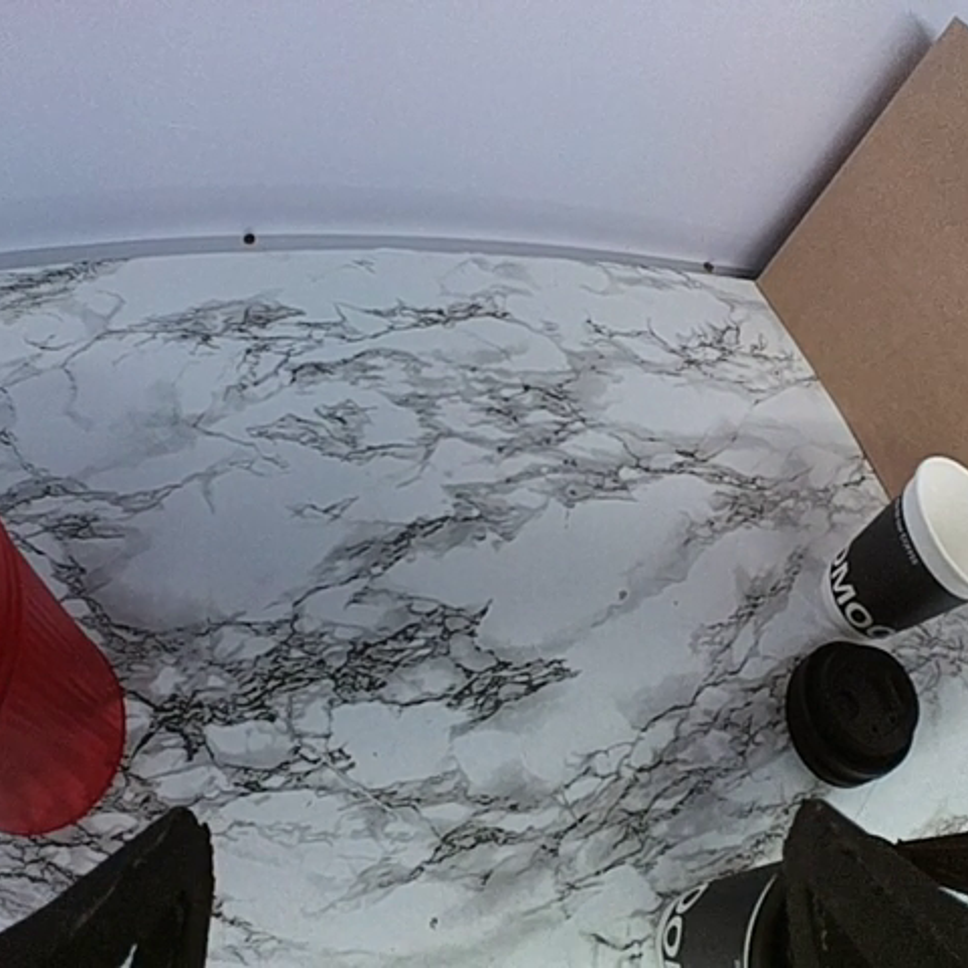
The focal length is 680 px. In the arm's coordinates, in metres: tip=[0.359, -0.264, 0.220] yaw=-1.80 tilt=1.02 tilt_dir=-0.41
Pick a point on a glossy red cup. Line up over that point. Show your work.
Glossy red cup: pixel (19, 755)
Where the gripper would land: (366, 867)
Gap right in the image: about -0.121 m
Gap up in the image: about 0.018 m
Image right, in the arm's axes = (cos(yaw), sin(yaw)) = (cos(-1.80), sin(-1.80)) = (-0.227, -0.974)
Image up, in the arm's axes = (-sin(yaw), cos(yaw)) = (0.974, -0.227)
Move = gap right * image right + gap up * image up = -0.121 * (-0.227, -0.974) + 0.018 * (0.974, -0.227) = (0.045, 0.114) m
New position = tip + move = (0.359, -0.264) + (0.045, 0.114) = (0.404, -0.150) m
Distance to move = sqrt(0.045^2 + 0.114^2) = 0.123 m
Lined up before the move (within 0.02 m)? 0.123 >= 0.02, so no
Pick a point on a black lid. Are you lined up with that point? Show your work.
Black lid: pixel (852, 696)
Where the gripper would land: (366, 867)
Gap right in the image: about 0.263 m
Gap up in the image: about 0.079 m
Image right, in the arm's axes = (cos(yaw), sin(yaw)) = (cos(-1.80), sin(-1.80)) = (-0.227, -0.974)
Image up, in the arm's axes = (-sin(yaw), cos(yaw)) = (0.974, -0.227)
Move = gap right * image right + gap up * image up = 0.263 * (-0.227, -0.974) + 0.079 * (0.974, -0.227) = (0.017, -0.274) m
New position = tip + move = (0.359, -0.264) + (0.017, -0.274) = (0.376, -0.538) m
Distance to move = sqrt(0.017^2 + (-0.274)^2) = 0.275 m
Lined up (within 0.02 m)? 0.275 >= 0.02, so no
